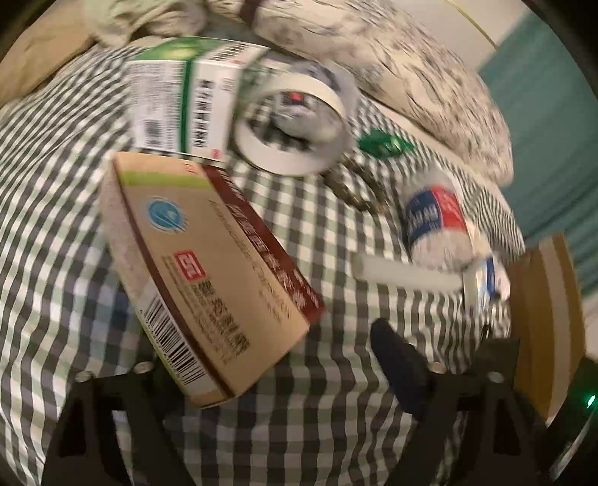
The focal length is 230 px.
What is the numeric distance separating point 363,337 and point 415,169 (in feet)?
0.831

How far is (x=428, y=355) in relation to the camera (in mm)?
149

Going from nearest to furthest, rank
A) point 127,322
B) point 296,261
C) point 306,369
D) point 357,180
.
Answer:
point 127,322, point 306,369, point 296,261, point 357,180

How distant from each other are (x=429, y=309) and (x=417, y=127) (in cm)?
42.3

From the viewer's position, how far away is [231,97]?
0.375 feet

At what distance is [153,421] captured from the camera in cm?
4.1

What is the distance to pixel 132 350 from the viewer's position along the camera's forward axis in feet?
0.281

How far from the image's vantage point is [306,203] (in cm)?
17.5

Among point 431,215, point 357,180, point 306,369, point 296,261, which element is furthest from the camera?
point 357,180

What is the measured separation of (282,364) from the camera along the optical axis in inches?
4.49

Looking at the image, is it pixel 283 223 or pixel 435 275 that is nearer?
pixel 283 223

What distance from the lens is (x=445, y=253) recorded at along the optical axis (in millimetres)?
180

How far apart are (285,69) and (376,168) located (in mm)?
262

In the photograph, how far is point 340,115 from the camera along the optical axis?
0.450 feet

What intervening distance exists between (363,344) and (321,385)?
4.3 centimetres

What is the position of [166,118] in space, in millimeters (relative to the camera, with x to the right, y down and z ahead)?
(-86, -85, 121)

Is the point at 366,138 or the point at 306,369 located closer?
the point at 306,369

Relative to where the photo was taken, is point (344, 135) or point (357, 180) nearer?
point (344, 135)

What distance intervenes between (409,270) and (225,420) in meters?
0.175

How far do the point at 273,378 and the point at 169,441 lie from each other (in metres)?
0.073

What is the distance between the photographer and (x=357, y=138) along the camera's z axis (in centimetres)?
26.2

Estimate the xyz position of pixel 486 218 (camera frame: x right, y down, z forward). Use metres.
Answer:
(0.366, -0.053, 0.345)

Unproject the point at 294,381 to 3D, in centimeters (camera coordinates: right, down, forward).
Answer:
(-0.2, 7.3, 10.8)
